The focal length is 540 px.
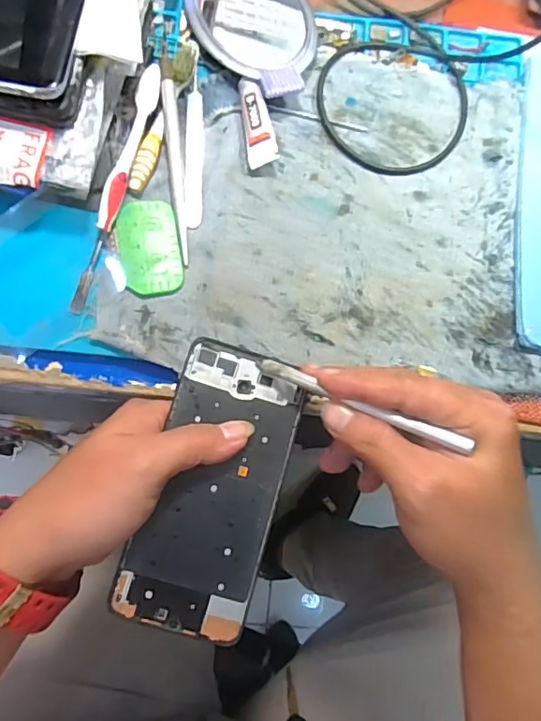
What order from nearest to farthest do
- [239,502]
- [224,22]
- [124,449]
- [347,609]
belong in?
[124,449] < [239,502] < [224,22] < [347,609]

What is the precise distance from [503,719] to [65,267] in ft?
1.111

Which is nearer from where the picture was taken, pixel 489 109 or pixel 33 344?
pixel 33 344

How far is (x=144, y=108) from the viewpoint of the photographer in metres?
0.320

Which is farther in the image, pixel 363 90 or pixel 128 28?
pixel 363 90

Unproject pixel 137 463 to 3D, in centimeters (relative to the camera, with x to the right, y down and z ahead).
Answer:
(-6.5, 5.0, 25.8)

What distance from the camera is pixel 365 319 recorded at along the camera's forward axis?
33.0 centimetres

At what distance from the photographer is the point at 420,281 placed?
34.0 centimetres

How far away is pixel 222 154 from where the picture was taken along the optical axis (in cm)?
33.5

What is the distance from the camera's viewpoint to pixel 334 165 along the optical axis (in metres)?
0.350

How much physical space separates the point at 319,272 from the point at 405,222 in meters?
0.068

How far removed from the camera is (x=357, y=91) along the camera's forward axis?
360 millimetres

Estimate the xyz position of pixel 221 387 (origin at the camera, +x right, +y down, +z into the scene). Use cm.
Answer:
(-2.9, 1.5, 30.6)

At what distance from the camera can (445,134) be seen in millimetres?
364

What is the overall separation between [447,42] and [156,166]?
0.221 meters

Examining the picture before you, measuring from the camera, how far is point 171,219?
0.322 m

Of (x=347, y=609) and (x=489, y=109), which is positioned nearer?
(x=489, y=109)

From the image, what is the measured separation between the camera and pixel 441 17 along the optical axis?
0.388 metres

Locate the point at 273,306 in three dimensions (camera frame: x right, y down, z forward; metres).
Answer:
(0.002, -0.032, 0.323)

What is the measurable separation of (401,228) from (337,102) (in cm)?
9.5

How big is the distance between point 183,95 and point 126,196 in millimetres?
76

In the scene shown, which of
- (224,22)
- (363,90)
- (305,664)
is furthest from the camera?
(305,664)

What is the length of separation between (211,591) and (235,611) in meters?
0.017
